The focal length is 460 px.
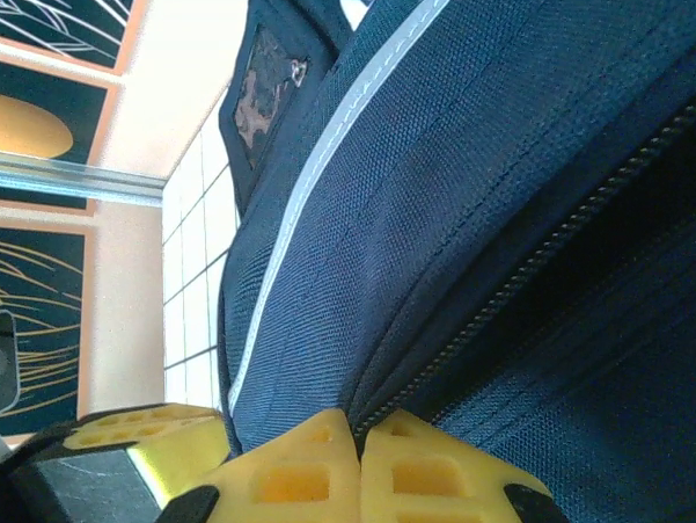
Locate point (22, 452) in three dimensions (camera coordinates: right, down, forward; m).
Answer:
(-0.130, 0.076, 0.180)

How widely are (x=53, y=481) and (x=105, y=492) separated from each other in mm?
19

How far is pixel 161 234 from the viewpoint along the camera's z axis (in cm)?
81.6

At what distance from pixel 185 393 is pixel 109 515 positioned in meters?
0.460

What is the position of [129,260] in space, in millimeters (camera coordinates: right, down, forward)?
(-373, -2, 776)

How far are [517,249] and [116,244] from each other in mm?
818

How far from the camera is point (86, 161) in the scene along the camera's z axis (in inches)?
29.11

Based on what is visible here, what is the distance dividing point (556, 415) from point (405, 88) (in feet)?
0.250

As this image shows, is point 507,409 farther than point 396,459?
Yes

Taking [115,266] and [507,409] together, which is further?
[115,266]

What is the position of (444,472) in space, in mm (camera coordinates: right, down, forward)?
(15, 33, 70)

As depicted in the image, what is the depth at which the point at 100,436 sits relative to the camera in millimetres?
185

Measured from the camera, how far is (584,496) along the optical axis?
10.0cm

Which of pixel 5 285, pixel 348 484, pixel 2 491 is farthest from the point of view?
pixel 5 285

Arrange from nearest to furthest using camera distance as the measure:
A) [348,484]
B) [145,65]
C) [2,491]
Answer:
[348,484], [2,491], [145,65]

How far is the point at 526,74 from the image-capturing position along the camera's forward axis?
0.249ft

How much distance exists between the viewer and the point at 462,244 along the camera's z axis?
0.076 metres

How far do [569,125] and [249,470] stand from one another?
0.230 feet

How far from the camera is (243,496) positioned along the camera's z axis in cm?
6.1

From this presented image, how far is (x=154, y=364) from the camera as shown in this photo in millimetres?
737

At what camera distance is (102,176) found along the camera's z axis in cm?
77.3

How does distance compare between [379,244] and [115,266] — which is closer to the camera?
[379,244]
